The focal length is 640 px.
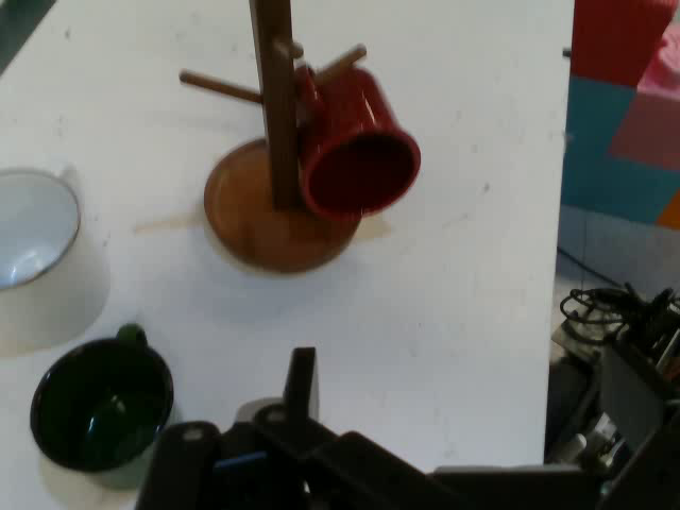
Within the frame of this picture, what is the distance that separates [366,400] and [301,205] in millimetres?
188

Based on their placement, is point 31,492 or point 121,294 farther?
point 121,294

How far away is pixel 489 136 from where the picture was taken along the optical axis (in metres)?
0.662

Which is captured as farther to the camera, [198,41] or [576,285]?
[576,285]

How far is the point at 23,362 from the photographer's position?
1.708 ft

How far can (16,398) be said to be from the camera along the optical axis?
504 millimetres

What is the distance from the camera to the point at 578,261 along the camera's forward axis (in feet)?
4.349

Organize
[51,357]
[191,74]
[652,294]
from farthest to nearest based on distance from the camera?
[652,294] > [51,357] > [191,74]

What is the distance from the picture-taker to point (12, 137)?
2.137 ft

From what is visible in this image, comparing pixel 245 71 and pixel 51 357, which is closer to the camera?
pixel 51 357

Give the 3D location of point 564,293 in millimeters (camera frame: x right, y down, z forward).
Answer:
(444, 78, 1282)

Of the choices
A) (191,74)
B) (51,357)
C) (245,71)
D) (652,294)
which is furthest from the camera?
(652,294)

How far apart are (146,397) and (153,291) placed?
0.098 meters

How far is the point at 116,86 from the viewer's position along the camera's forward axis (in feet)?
2.272

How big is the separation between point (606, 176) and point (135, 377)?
1072 millimetres

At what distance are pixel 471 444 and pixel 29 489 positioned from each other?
12.80 inches

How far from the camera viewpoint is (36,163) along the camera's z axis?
2.081ft

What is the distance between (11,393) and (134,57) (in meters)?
0.390

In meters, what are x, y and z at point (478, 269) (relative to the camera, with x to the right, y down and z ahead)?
(0.124, 0.013, 0.576)

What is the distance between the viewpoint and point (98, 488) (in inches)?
18.39

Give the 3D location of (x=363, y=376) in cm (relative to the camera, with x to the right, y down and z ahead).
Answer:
(1.9, 9.9, 51.9)

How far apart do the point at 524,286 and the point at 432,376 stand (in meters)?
0.122

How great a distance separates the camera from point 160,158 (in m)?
0.640
